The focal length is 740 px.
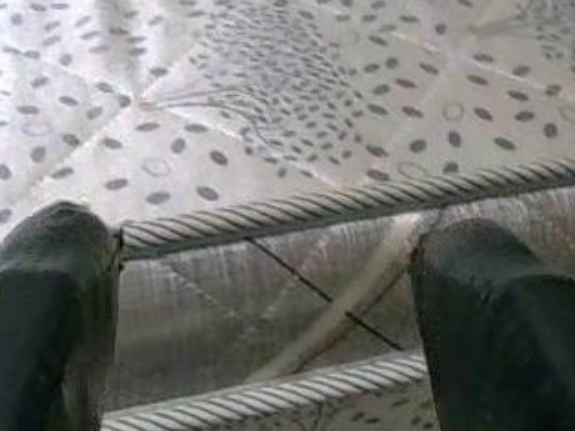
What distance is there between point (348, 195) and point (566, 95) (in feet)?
0.386

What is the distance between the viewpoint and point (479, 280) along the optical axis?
8.3 centimetres

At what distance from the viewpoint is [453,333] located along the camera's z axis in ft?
0.295

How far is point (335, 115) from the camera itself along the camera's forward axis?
0.995 feet

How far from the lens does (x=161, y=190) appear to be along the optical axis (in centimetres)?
26.8

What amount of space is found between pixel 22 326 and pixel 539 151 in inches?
10.71

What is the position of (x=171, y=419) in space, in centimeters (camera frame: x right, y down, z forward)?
(-4.4, 7.7, 27.8)

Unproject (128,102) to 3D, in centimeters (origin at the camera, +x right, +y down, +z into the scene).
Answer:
(-6.4, -4.5, 29.5)

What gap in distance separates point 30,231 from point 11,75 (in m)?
0.232

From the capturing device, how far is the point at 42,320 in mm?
67

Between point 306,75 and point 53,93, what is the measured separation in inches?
4.16

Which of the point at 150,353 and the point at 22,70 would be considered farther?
the point at 22,70

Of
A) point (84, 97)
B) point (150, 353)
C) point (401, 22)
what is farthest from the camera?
point (401, 22)

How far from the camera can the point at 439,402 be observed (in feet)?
0.327

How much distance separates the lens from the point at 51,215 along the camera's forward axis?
0.322 feet

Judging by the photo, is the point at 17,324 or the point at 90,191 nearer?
the point at 17,324

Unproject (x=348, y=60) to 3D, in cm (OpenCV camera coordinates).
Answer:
(2.6, -6.7, 32.7)

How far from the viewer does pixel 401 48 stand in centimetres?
33.8

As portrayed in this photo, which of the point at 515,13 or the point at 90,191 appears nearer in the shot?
the point at 90,191

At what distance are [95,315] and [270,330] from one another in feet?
0.643

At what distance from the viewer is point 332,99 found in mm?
310

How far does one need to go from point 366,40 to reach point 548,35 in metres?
0.086

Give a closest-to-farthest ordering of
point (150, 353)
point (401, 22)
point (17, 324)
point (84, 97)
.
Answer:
1. point (17, 324)
2. point (150, 353)
3. point (84, 97)
4. point (401, 22)
